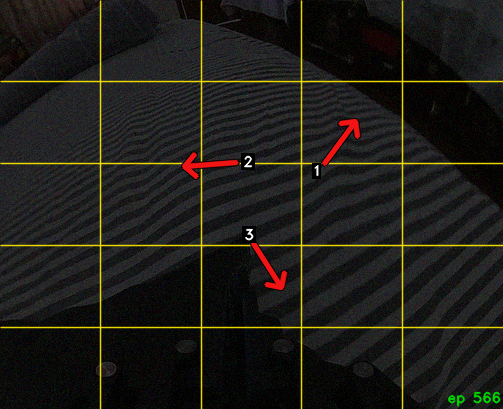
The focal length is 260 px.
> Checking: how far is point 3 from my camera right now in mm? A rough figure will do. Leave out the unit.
153
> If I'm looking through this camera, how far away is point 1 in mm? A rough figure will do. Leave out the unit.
266
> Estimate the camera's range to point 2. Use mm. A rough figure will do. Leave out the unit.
236
